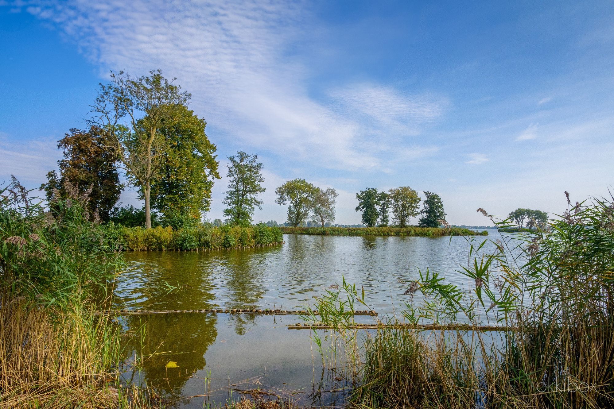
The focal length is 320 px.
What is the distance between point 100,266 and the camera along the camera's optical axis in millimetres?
4305

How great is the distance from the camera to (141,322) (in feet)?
23.5

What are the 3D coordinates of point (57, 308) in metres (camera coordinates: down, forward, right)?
(1.30, 3.96, -3.12)

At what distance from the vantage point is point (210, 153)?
37.7 m

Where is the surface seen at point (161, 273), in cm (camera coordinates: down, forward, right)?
(298, 1359, -625)

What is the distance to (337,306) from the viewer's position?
366 inches

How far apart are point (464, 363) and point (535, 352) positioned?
774mm

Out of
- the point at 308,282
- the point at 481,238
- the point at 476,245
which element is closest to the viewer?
the point at 308,282

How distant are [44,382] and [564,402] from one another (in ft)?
18.6

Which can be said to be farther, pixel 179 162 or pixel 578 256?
pixel 179 162

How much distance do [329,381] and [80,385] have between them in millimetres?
3166

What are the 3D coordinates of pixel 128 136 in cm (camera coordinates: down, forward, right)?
(-625, 2917, -1644)

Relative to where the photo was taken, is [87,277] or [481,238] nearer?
[87,277]

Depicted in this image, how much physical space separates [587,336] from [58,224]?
21.3 ft

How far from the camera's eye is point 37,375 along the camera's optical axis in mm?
3785

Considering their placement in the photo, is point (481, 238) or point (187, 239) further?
point (481, 238)

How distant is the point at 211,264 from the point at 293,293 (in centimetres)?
824

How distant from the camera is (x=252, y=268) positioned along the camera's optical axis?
16.5 m

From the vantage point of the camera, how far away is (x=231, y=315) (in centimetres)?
801

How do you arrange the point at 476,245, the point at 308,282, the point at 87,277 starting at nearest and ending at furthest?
the point at 87,277
the point at 308,282
the point at 476,245

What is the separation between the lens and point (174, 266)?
16000 mm

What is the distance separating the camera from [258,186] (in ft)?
143

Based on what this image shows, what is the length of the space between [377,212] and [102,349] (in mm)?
74899
